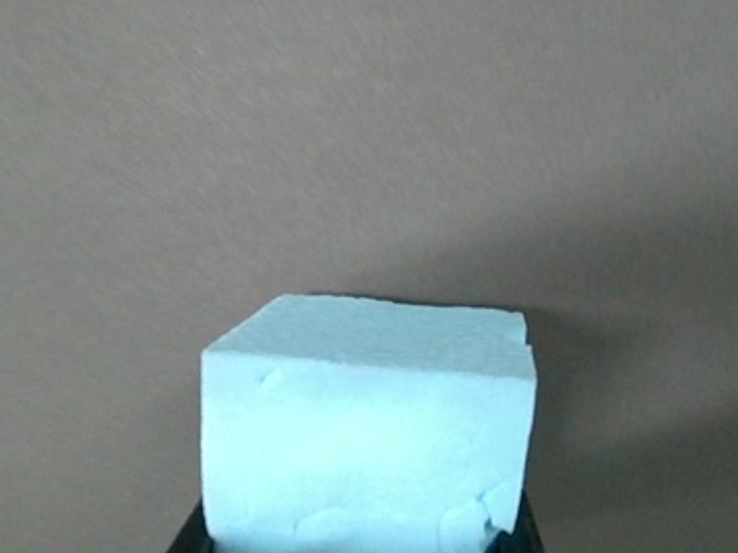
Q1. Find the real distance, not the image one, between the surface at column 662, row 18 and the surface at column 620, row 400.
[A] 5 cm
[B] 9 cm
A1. B

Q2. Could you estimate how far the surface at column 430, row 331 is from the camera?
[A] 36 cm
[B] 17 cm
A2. B

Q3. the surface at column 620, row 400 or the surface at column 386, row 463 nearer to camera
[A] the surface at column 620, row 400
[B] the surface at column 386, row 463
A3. B

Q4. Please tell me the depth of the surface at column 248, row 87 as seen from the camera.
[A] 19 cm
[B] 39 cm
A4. A

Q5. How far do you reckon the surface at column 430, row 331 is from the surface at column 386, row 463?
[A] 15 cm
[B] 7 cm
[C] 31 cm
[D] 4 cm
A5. D

